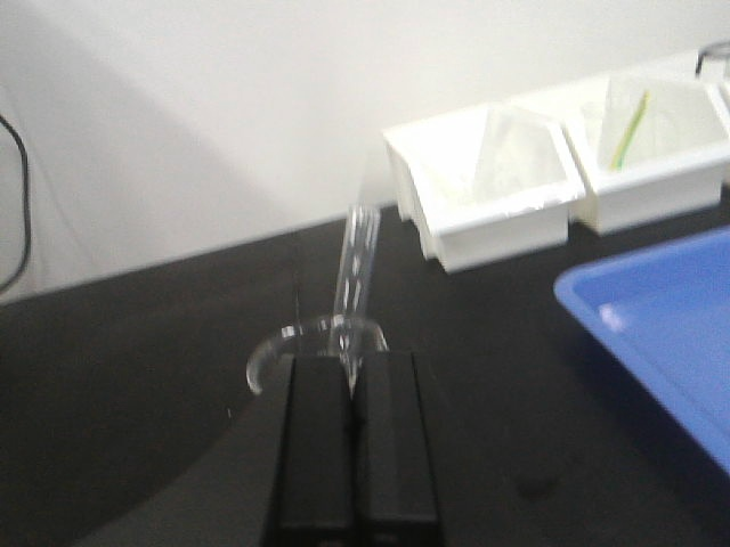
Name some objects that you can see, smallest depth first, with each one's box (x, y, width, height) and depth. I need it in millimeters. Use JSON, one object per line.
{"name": "clear plastic tube", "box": [328, 205, 52, 182], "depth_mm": 322}
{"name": "blue plastic tray", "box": [555, 228, 175, 246], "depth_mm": 440}
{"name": "white plastic bin", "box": [565, 74, 165, 160], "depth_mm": 546}
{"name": "green stick", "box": [610, 91, 39, 79], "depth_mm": 641}
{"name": "white plastic bin", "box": [384, 104, 200, 168], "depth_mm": 725}

